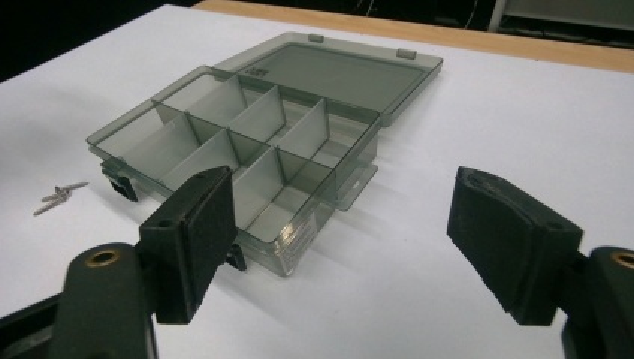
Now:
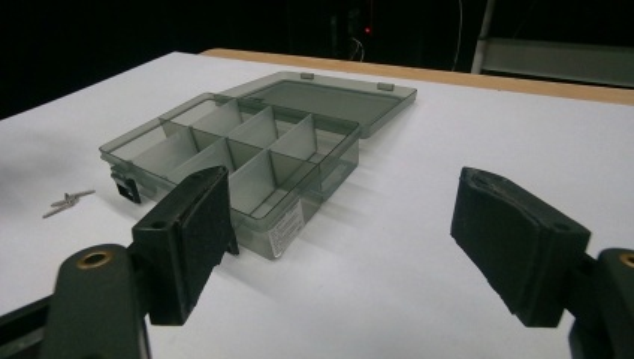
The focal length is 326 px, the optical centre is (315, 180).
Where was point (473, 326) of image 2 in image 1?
out of view
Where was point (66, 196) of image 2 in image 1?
[57, 190]
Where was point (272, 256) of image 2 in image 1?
[283, 273]
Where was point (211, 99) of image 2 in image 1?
[208, 73]
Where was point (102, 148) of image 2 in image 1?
[89, 139]
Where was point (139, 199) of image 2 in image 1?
[136, 198]
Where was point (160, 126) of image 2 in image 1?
[153, 108]
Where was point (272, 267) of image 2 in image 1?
[283, 284]
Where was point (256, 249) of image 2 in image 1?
[264, 263]
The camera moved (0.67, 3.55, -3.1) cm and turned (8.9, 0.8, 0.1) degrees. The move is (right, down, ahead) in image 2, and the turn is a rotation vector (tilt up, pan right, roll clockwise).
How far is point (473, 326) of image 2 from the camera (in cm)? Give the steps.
Same point in image 1: out of view, so can't triangulate
Estimated depth ≈ 17.4 cm
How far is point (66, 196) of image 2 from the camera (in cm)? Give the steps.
Same point in image 1: (57, 190)
Lens distortion: small
Without the rotation = (57, 190) rotated by (-8.9, -0.8, -0.1) degrees = (45, 242)
Shift in y = 242 − 196 = 46 px
Pixels from centre = 242 − 180 = 62 px
Depth = (focal length × move down − pixels from centre × move ahead) ÷ shift = (326 × 3.55 − 62 × (-3.1)) ÷ 46 = (1157.3 − (-192.2)) ÷ 46 = 1349.5 ÷ 46 = 29.3 cm
